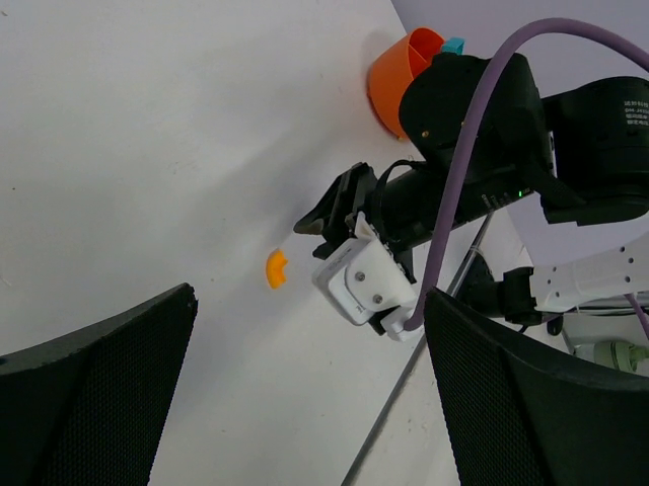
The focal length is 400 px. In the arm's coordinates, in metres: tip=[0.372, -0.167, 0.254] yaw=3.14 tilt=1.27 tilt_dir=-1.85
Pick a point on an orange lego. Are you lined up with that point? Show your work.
Orange lego: pixel (276, 268)
Spot straight below the gripper: (123, 326)
Offset right in the picture ≈ 0.147 m
Offset up in the picture ≈ 0.072 m
Picture right, in the arm's axes = (cos(yaw), sin(yaw)) = (cos(3.14), sin(3.14)) = (-1.000, 0.002)
Picture up, in the arm's axes = (-sin(yaw), cos(yaw)) = (-0.002, -1.000)
Move = offset right × picture right + offset up × picture up = 0.147 × (-1.000, 0.002) + 0.072 × (-0.002, -1.000) = (-0.147, -0.072) m
Target = tip + move = (0.372, -0.167) + (-0.147, -0.072) = (0.225, -0.239) m
Distance to move = √((-0.147)² + (-0.072)²) = 0.164 m
Lined up (within 0.02 m)? 0.164 ≥ 0.02, so no
